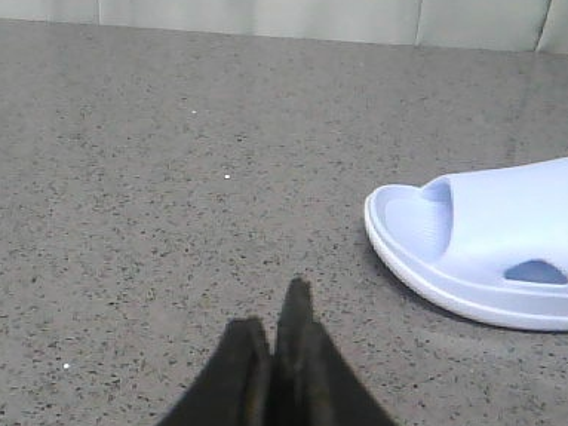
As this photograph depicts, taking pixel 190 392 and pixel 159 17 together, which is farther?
pixel 159 17

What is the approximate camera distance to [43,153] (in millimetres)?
512

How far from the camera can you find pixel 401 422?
1.065ft

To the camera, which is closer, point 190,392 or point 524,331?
point 190,392

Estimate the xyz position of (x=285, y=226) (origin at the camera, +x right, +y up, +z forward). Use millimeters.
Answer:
(1, -8, 447)

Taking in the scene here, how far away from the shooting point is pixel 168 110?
1.887 ft

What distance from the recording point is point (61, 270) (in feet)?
1.330

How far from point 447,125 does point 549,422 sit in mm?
289

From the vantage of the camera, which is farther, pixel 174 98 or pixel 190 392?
pixel 174 98

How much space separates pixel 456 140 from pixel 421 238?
16.4 cm

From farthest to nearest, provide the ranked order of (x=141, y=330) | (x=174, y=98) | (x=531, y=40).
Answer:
(x=531, y=40) → (x=174, y=98) → (x=141, y=330)

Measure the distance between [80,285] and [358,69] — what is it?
14.16 inches

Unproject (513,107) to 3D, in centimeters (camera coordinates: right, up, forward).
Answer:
(18.9, 8.6, 59.8)

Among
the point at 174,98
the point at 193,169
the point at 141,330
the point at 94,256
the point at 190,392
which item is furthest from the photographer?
the point at 174,98

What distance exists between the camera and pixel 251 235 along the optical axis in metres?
0.439

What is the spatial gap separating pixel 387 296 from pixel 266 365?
292 millimetres

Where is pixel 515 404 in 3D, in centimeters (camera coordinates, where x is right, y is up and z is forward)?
(10.6, -8.8, 33.6)

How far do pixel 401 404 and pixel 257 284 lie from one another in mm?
107

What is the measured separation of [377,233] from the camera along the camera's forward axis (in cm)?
40.1

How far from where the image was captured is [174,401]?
0.331 m

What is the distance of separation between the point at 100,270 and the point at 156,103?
8.47 inches

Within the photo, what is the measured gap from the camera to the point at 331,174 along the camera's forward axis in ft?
1.642

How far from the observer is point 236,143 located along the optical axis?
53.5cm
